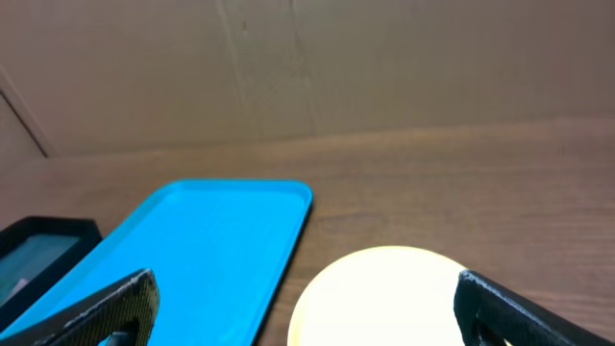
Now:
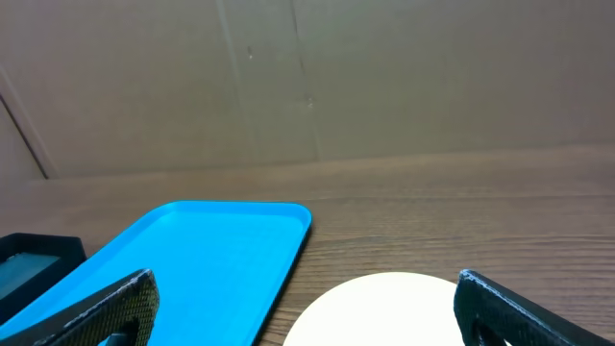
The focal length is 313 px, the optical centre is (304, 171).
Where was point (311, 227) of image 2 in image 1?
[312, 203]
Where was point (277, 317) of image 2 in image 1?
[285, 290]
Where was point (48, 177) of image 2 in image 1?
[48, 155]
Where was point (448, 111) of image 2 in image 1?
[443, 84]
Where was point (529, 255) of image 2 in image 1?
[513, 227]
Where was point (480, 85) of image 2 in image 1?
[476, 58]
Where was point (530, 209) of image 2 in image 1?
[517, 182]
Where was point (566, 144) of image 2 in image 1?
[556, 115]
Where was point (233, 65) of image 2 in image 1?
[227, 41]
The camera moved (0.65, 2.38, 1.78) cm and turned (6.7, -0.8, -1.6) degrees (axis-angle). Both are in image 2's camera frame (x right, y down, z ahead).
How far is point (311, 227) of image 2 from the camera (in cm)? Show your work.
Match in image 1: (312, 203)
Lens distortion: small
Corrected for the turn = (312, 203) rotated by (-6.7, 0.8, 1.6) degrees = (315, 241)
Disparity in y = 241 - 227 = 14 px
Pixels from centre = 241 - 171 = 70 px
Depth = (focal length * move down - pixels from centre * move ahead) / disparity = (313 * 2.38 - 70 * 1.78) / 14 = (744.94 - 124.6) / 14 = 620.34 / 14 = 44.3 cm
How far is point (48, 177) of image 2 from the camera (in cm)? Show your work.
Match in image 1: (48, 155)
Lens distortion: small
Corrected for the turn = (48, 155) rotated by (-6.7, 0.8, 1.6) degrees = (55, 185)
Disparity in y = 185 - 177 = 8 px, too small to triangulate
Depth by eye ~ 88.5 cm
